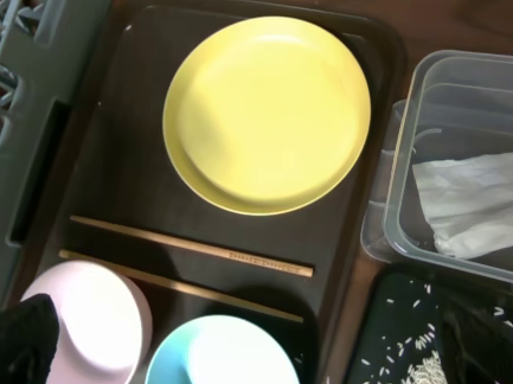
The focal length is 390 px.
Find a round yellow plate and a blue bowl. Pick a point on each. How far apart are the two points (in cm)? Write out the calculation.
Round yellow plate: pixel (267, 108), depth ≈ 36.1 cm
Blue bowl: pixel (219, 363), depth ≈ 31.9 cm
Gap in the image plane ≈ 22.4 cm
Depth gap = 36.1 - 31.9 = 4.2 cm
Distance = sqrt(gap in the image plane^2 + depth gap^2) = sqrt(22.4^2 + 4.2^2) = 22.8 cm
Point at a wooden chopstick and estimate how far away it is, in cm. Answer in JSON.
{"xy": [238, 256], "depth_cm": 34.3}
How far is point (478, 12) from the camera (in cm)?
34.3
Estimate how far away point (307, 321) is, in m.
0.322
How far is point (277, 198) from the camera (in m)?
0.342
